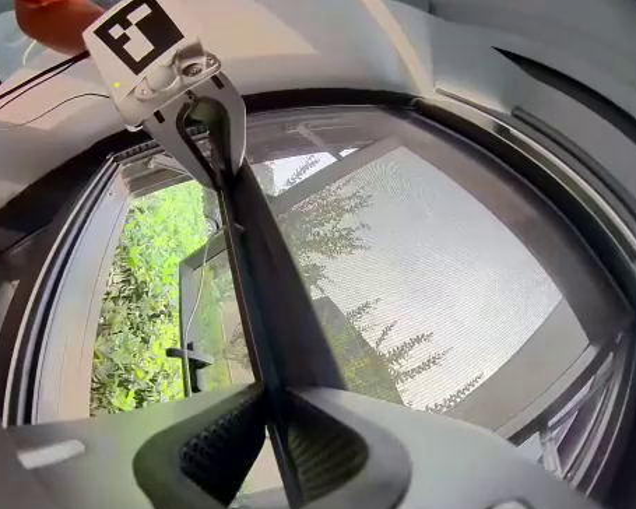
> Distance of the thin bar located at [263, 298] from the lens in centimeters?
12.4 centimetres
> What depth does the camera see the surface at [146, 274] at in centimeters?
53.3 centimetres
> The surface at [164, 242] further away than the surface at [161, 105]?
Yes
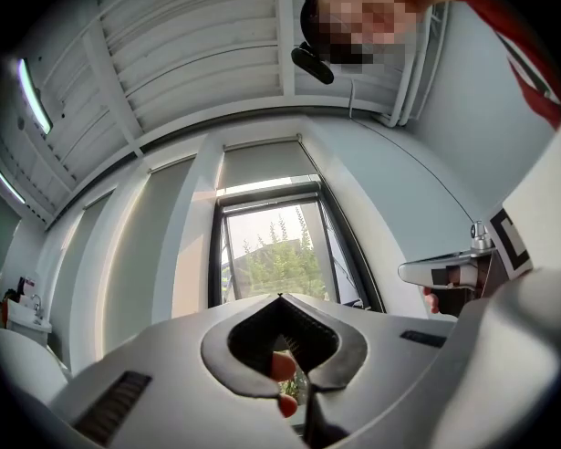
> Distance of the surface at [236, 198] from the lens in centimeters?
87.6 centimetres
> What depth does the camera see the surface at [211, 144] at in centimeters?
89.6 centimetres
> The surface at [405, 233] further away than the surface at [240, 145]?
No
